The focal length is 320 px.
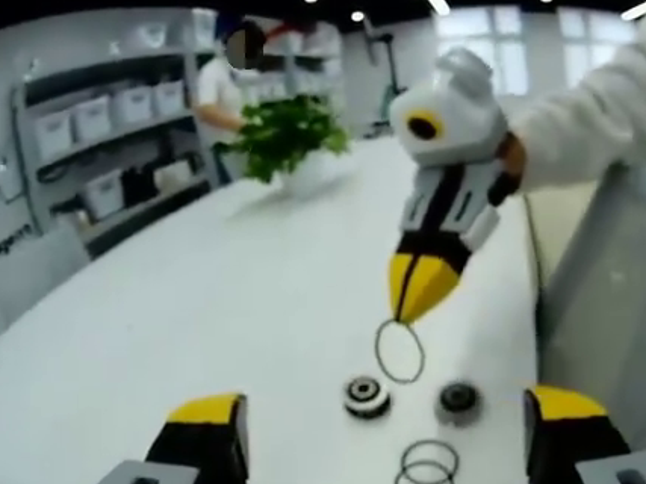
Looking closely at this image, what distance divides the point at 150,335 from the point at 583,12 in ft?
19.385

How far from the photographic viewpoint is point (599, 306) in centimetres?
21.3

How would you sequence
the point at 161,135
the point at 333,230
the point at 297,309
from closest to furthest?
the point at 297,309
the point at 333,230
the point at 161,135

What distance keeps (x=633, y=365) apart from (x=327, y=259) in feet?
1.543

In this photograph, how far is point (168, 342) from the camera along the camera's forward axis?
0.421 metres

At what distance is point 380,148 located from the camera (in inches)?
60.26

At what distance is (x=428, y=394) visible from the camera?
10.22 inches

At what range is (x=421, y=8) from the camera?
4.075 metres

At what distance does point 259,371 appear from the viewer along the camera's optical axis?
33.8 cm

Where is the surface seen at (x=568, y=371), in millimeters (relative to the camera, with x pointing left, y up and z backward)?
(-231, -128, -226)

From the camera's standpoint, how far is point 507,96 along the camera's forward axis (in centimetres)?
399.7

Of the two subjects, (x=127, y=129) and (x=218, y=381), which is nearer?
(x=218, y=381)

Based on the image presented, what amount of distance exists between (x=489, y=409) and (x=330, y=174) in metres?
1.030

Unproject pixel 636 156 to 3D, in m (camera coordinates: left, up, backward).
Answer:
(-0.317, 0.094, -0.205)

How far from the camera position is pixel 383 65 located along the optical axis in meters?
4.523

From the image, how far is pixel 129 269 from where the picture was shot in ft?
2.431

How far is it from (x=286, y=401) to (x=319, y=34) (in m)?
4.862

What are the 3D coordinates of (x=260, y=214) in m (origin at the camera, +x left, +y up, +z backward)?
(0.177, 0.079, -0.902)

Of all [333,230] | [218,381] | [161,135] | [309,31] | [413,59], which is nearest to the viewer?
[218,381]

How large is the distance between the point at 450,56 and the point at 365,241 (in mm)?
425

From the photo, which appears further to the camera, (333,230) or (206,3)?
(206,3)

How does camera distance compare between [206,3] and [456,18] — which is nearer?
[206,3]

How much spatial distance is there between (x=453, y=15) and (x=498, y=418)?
5.572m
